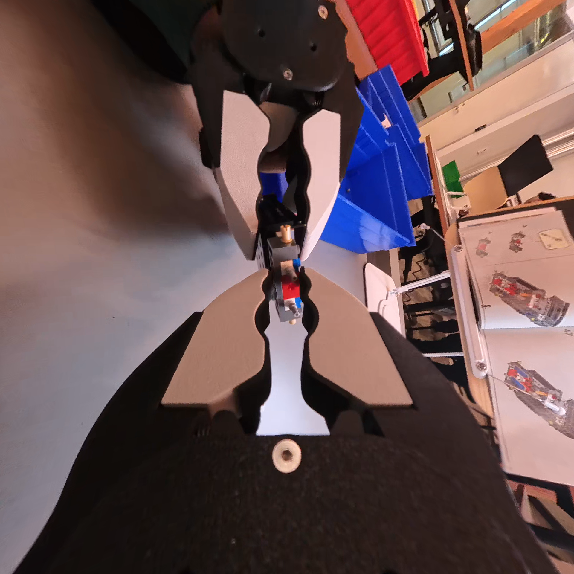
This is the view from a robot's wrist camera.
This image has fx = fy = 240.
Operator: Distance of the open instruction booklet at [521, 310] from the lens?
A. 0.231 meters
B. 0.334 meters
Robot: B
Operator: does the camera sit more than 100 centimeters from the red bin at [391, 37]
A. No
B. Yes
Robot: A
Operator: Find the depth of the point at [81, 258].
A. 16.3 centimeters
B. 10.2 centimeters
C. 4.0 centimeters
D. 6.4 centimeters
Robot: A
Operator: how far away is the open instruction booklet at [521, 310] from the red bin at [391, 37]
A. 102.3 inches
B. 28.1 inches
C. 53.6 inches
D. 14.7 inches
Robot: B
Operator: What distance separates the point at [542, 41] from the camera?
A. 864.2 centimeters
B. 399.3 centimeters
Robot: B
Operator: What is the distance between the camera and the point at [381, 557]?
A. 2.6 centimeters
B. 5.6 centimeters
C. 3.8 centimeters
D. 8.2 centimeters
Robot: C
